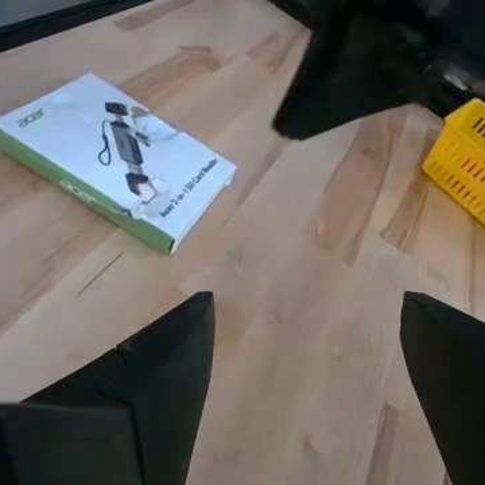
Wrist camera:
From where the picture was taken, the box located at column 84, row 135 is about 24.6 cm away.
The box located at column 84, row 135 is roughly 11.3 cm across.
